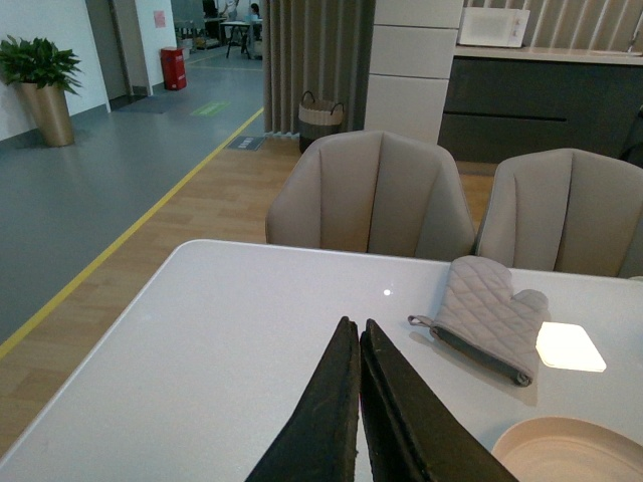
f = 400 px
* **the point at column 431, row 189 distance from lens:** 34.3 inches.
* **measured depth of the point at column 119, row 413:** 18.8 inches.
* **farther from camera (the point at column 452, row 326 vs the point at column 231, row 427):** The point at column 452, row 326.
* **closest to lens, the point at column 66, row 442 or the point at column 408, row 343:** The point at column 66, row 442.
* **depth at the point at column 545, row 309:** 24.4 inches.
